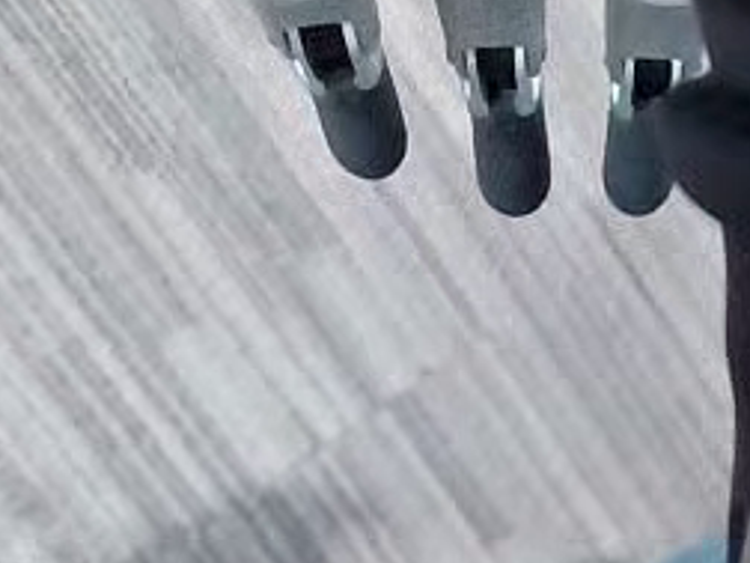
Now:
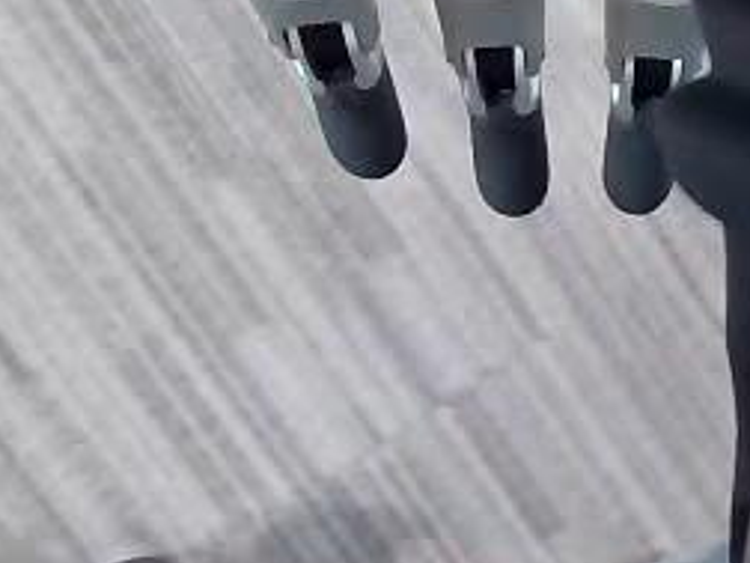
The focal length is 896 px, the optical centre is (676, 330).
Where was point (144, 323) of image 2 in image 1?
[61, 327]
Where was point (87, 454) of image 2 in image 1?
[2, 468]
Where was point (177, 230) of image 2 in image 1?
[95, 228]
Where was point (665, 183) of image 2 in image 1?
on the gripper
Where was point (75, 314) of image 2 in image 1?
out of view
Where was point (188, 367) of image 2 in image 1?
[111, 374]
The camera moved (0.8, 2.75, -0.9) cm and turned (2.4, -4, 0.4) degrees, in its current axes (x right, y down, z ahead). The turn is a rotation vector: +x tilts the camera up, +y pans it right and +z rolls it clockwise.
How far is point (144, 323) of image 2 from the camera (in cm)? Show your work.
In image 1: (61, 327)
Lens distortion: small
Corrected for the turn = (61, 327) rotated by (-2.4, 4, -0.4) degrees = (149, 368)
Parallax in y = 368 - 323 = 45 px
Pixels from centre = 368 - 330 = 38 px
Depth = (focal length * move down - pixels from centre * move ahead) / parallax = (896 * 2.75 - 38 * (-0.9)) / 45 = (2464 - (-34.2)) / 45 = 2498.2 / 45 = 55.5 cm
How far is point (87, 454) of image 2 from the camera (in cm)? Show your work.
In image 1: (2, 468)
Lens distortion: small
Corrected for the turn = (2, 468) rotated by (-2.4, 4, -0.4) degrees = (92, 503)
Parallax in y = 503 - 454 = 49 px
Pixels from centre = 503 - 330 = 173 px
Depth = (focal length * move down - pixels from centre * move ahead) / parallax = (896 * 2.75 - 173 * (-0.9)) / 49 = (2464 - (-155.7)) / 49 = 2619.7 / 49 = 53.5 cm
